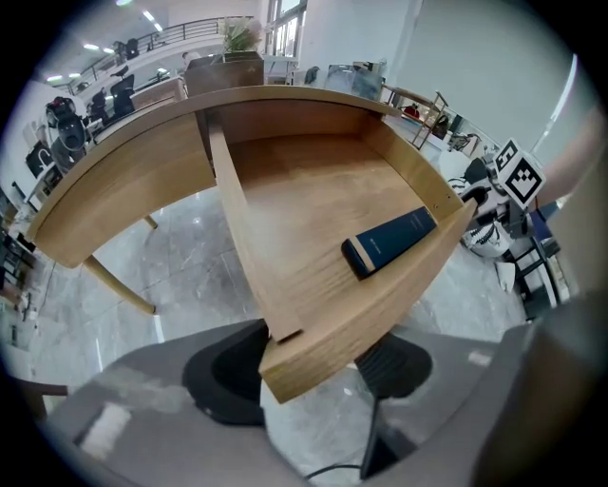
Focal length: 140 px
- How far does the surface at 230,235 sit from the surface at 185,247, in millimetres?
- about 187 mm
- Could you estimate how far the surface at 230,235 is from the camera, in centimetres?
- about 50.4 cm
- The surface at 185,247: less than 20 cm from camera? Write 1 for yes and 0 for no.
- 0
